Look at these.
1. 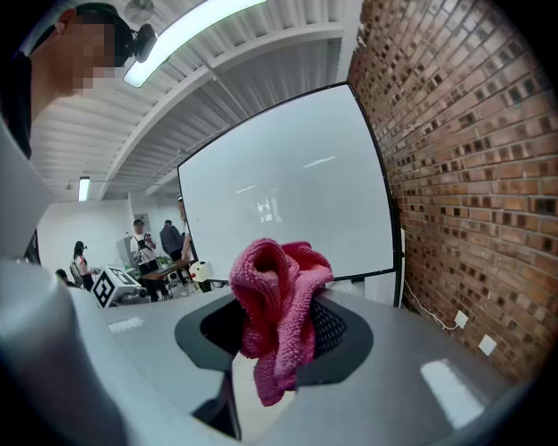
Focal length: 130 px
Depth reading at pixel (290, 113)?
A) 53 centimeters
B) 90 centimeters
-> A
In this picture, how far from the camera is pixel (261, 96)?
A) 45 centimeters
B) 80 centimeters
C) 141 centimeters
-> C
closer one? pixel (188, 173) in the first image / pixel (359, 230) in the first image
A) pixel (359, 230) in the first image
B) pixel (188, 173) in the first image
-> A
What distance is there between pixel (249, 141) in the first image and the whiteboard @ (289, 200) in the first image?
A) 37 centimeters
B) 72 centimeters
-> A
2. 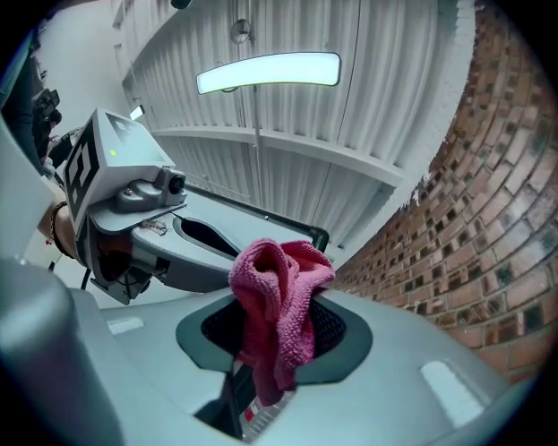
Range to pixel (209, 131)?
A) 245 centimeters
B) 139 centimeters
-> B
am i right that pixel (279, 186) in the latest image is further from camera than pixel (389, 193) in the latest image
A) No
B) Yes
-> B
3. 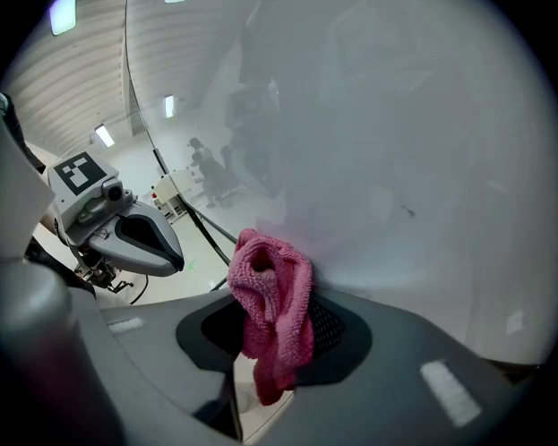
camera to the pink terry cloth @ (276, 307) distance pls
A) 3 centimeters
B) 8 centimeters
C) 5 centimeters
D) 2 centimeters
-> B
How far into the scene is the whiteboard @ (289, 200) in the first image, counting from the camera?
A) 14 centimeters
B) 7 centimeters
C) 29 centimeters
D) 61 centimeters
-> D
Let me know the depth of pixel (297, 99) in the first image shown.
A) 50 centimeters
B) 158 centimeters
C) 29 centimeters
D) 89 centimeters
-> A
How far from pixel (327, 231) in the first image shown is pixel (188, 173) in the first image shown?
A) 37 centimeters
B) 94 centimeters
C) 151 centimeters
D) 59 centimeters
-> B
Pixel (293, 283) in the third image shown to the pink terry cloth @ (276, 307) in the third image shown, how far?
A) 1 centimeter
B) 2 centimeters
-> B
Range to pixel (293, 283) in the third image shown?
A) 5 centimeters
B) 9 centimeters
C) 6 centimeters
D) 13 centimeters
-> B
